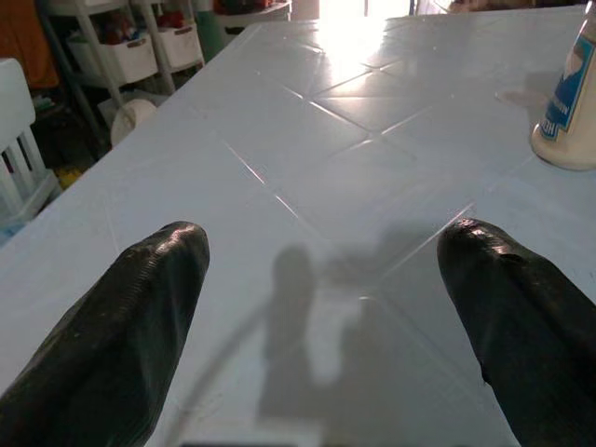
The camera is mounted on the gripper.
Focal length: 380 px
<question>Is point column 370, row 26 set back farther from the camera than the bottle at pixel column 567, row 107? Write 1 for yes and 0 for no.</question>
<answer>1</answer>
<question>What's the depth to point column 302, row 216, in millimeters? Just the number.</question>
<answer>244</answer>
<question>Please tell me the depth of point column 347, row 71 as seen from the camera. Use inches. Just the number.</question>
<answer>18.2</answer>
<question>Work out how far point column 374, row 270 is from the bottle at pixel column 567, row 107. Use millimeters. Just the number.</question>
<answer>178</answer>
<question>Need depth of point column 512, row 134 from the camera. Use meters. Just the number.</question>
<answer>0.308</answer>
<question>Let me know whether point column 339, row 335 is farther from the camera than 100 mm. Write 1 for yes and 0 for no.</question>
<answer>1</answer>
